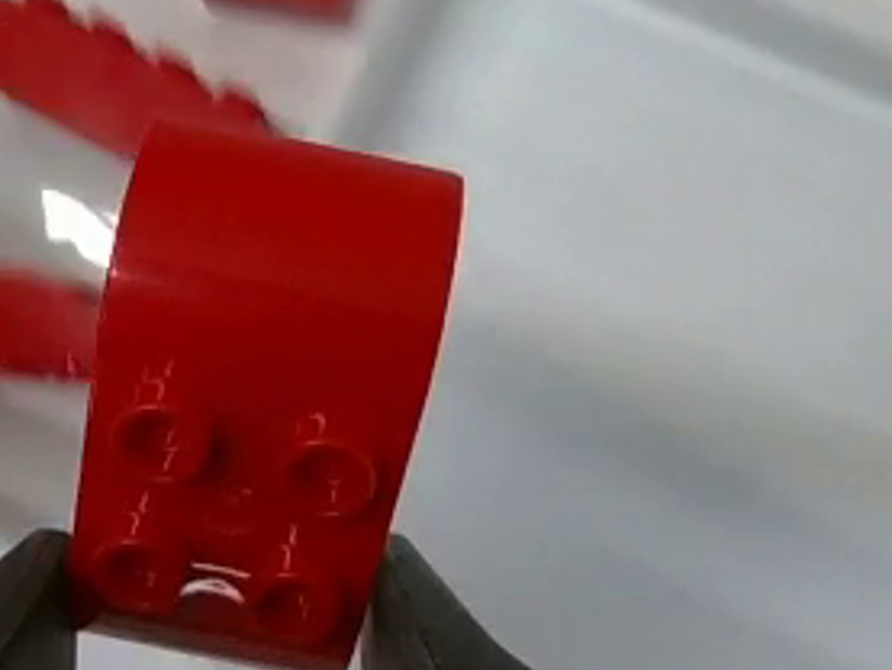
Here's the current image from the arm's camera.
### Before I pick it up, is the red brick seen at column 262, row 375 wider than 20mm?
yes

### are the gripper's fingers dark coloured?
yes, they're dark.

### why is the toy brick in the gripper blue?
it isn't blue, the brick in the gripper is red.

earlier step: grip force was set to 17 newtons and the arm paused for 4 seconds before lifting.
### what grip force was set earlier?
17 newtons

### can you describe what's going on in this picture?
a gripper is holding a shiny red toy brick with a curved top and round studs near the fingers. behind it on the left is something with red and white patches, and the right side is a blurry pale surface.

